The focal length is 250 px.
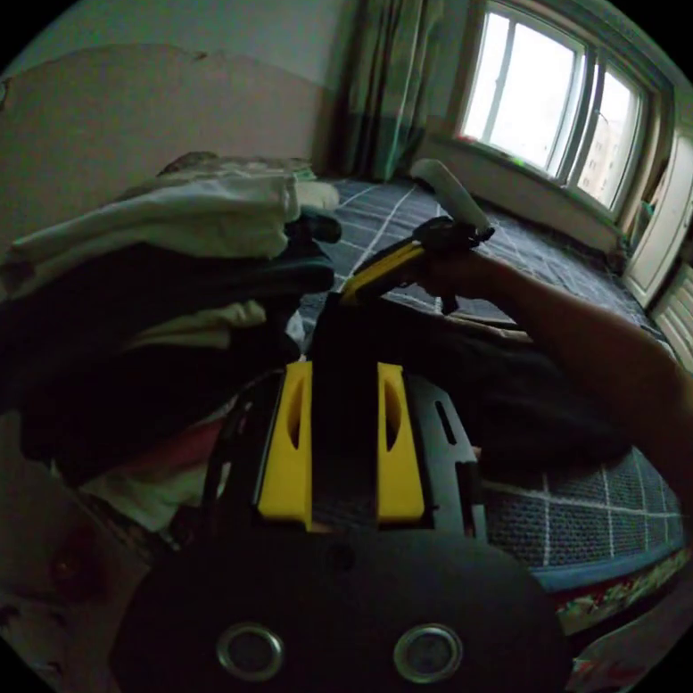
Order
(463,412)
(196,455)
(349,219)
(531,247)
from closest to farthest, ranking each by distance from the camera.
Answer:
(196,455) → (463,412) → (349,219) → (531,247)

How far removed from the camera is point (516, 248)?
4.283 feet

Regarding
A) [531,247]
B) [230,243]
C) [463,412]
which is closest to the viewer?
[230,243]

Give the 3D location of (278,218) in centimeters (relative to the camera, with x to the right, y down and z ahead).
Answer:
(-6.1, -11.6, 20.8)

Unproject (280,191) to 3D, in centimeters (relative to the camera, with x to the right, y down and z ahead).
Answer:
(-5.7, -13.6, 19.3)

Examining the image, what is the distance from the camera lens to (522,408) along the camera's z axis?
16.96 inches

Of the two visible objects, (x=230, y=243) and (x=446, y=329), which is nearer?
(x=230, y=243)

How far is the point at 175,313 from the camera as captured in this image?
20.5cm

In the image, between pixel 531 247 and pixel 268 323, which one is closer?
pixel 268 323

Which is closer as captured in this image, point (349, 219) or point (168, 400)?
point (168, 400)

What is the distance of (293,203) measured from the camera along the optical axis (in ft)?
0.687

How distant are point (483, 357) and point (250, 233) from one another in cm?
51.9

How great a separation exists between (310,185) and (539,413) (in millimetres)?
993

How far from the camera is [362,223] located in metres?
1.004

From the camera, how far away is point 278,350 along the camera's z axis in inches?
12.20

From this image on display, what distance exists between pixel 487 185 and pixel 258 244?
8.858ft

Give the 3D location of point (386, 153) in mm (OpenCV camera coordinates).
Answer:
(318, -1556, 1687)

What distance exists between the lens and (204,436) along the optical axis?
0.256 metres

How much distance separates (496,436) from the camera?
382mm

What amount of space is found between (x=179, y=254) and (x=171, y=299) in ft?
0.142

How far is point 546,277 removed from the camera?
3.588 ft

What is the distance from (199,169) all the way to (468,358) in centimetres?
95.8

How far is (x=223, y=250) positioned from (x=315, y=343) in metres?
0.237
